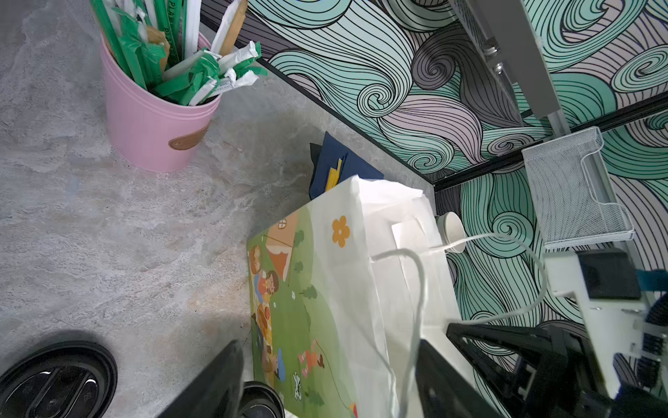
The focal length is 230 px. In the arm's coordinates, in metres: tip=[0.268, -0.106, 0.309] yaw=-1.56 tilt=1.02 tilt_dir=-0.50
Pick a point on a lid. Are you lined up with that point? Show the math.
Lid: at (61, 384)
Where the gripper would land if lowered straight down: (187, 325)
Offset right in the picture ≈ -0.101 m
Offset up in the picture ≈ -0.043 m
Picture right, in the arm's axes = (cos(yaw), sin(yaw)) = (cos(-1.56), sin(-1.56)) = (0.011, -1.000)
Picture up, in the arm's axes = (-sin(yaw), cos(yaw)) = (1.000, 0.011)
Move = offset right × picture right + offset up × picture up = -0.101 × (0.011, -1.000) + (-0.043) × (1.000, 0.011) = (-0.044, 0.101) m
Goal = tip + move = (0.268, -0.106) + (-0.044, 0.101) = (0.224, -0.005) m
Length of the move = √((-0.044)² + 0.101²) = 0.110 m
Lined up (within 0.02 m)? 0.110 ≥ 0.02, so no
